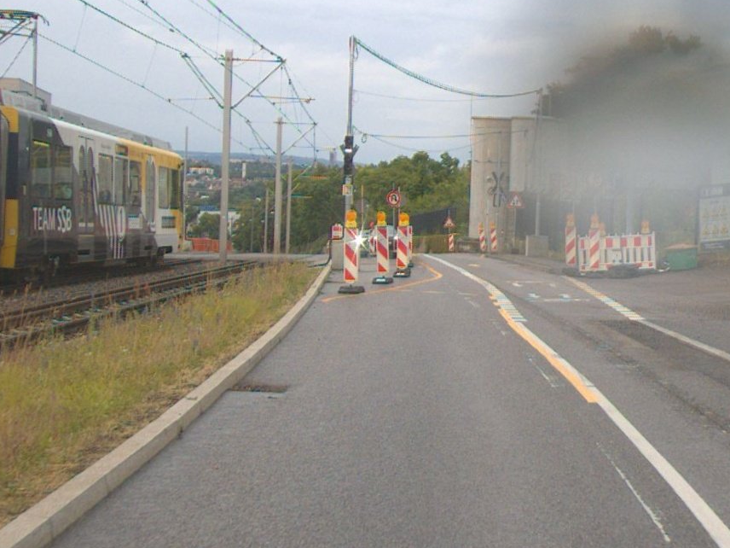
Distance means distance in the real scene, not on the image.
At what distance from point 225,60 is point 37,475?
43.7 m

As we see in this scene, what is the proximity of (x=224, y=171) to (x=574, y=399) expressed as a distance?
40.3 metres

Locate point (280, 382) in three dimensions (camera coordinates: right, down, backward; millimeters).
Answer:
(-805, 998, -13578)

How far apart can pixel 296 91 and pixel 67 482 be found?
171ft

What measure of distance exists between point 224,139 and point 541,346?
116ft

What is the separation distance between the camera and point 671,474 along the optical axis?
28.3 feet

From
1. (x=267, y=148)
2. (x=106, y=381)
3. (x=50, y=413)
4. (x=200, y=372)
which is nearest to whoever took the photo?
(x=50, y=413)

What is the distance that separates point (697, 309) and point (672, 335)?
6.67 meters

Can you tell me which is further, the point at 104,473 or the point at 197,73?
the point at 197,73

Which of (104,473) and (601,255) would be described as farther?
(601,255)

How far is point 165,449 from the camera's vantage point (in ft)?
30.4

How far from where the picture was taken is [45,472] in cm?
814

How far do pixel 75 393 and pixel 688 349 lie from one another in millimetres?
8843

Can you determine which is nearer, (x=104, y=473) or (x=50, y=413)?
(x=104, y=473)

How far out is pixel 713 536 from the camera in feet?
22.6

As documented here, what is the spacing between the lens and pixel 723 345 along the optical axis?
17101mm

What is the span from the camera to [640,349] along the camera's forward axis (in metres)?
17.2

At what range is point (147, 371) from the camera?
12582 millimetres

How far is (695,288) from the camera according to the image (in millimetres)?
31234

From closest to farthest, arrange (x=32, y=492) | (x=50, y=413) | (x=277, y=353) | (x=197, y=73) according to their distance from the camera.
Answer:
1. (x=32, y=492)
2. (x=50, y=413)
3. (x=277, y=353)
4. (x=197, y=73)

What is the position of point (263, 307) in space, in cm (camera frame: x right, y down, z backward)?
(-153, 48, -2155)

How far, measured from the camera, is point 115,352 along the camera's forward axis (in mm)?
14469

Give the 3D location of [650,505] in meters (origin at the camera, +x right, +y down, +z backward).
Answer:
(1.60, 1.25, -7.69)
